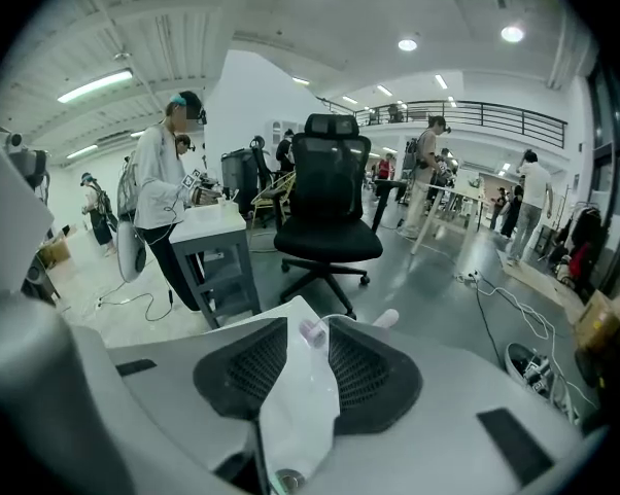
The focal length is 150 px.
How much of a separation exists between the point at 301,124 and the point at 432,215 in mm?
3401

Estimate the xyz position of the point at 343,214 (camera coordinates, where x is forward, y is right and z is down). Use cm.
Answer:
(101.1, 22.3, -21.9)

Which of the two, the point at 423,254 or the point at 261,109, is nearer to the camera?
the point at 423,254

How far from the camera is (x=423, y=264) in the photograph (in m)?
1.366

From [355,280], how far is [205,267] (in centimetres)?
111.4

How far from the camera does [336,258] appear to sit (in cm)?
64.7

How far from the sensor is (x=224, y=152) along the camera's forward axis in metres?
2.280

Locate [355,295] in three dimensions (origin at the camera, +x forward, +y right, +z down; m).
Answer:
(1.042, 0.319, 0.338)

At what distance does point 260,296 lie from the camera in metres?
1.014

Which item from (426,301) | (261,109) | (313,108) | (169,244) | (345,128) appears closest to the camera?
(169,244)

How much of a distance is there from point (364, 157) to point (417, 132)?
498.9cm

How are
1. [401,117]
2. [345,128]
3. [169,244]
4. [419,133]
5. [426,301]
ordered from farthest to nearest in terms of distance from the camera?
[401,117] > [419,133] > [426,301] > [345,128] > [169,244]

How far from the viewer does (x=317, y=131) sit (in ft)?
2.808

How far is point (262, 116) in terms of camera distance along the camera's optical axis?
2.479 metres

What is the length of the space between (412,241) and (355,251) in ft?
5.425

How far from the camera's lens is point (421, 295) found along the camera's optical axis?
101.8 cm

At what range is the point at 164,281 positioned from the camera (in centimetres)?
131.4

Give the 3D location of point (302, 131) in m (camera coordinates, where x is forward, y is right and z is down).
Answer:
(3.117, -0.174, -2.713)

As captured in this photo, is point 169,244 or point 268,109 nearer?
point 169,244

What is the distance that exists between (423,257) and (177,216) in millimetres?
2142

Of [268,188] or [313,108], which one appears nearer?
[268,188]

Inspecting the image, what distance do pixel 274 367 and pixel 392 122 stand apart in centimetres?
689.2

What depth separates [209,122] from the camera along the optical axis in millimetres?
1866
